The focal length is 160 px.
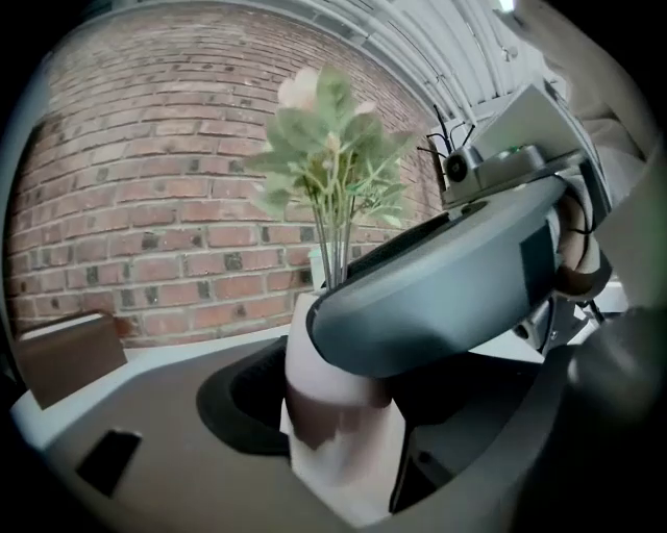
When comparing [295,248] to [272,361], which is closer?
[272,361]

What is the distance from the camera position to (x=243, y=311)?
33.8 cm

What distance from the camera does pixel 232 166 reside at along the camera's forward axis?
1.031ft

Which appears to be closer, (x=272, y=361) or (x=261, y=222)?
(x=272, y=361)

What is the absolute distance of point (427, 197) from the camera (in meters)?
0.915

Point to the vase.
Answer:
(340,416)

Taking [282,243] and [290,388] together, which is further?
[282,243]

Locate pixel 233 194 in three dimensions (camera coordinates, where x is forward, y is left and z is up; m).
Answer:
(0.322, 0.239, 0.169)

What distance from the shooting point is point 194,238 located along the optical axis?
277 mm

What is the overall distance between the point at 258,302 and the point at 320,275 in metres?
0.169

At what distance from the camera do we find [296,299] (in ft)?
1.367

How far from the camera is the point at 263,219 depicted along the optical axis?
365mm

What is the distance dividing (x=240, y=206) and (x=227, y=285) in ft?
0.621

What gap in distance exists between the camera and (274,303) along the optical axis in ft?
1.257

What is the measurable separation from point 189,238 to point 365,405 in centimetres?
41.1

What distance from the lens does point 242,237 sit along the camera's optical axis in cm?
33.9

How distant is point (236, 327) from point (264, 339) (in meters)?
0.086

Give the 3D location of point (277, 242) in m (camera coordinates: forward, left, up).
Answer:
(0.388, 0.144, 0.058)
